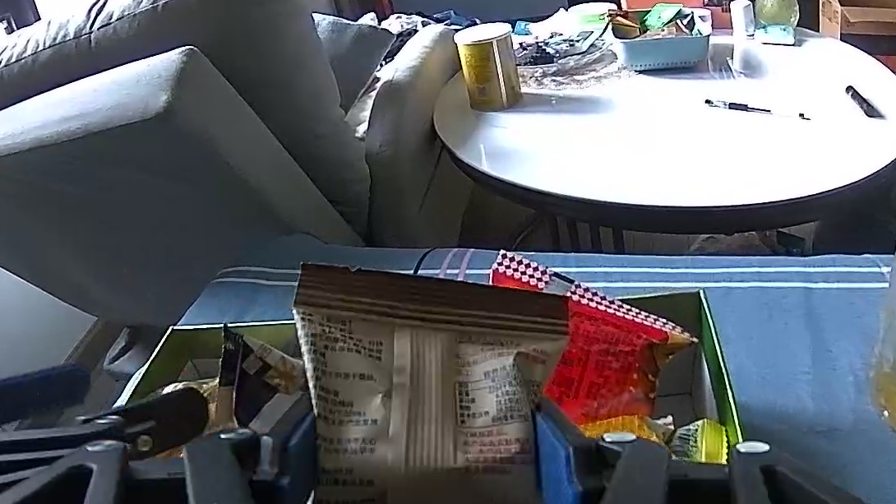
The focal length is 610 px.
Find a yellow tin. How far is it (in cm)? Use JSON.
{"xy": [487, 67], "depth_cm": 85.8}
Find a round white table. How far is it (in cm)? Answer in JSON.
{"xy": [666, 159], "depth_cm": 66.7}
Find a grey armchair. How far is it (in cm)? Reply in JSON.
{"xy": [131, 134], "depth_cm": 45.6}
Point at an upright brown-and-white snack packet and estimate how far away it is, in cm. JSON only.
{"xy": [419, 372], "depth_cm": 12.6}
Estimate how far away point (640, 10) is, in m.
0.972
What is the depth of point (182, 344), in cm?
31.5
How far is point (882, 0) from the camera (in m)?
1.593
